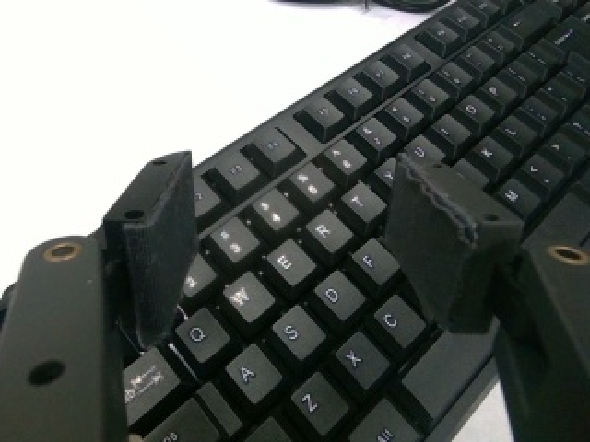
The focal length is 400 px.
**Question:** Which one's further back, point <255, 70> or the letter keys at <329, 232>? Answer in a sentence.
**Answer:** Point <255, 70> is the farther one.

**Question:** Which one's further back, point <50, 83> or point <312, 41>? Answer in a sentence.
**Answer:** Point <312, 41> is the farther one.

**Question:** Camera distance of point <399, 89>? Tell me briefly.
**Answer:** Depth: 18.9 cm.

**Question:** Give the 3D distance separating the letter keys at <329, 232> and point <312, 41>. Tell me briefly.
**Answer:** 13.5 cm or so.

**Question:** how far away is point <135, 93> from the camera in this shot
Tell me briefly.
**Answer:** Somewhere near 19.2 cm.

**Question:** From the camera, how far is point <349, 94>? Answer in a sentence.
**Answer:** That's 17.8 cm.

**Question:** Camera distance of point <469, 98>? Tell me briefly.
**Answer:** Approximately 18.6 cm.

